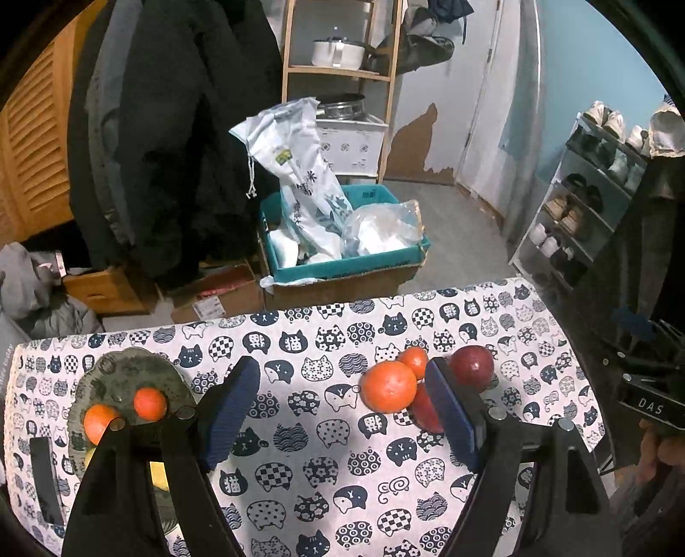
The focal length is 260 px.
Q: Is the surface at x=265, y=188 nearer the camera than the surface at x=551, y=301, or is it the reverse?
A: The surface at x=265, y=188.
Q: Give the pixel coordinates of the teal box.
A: x=343, y=266
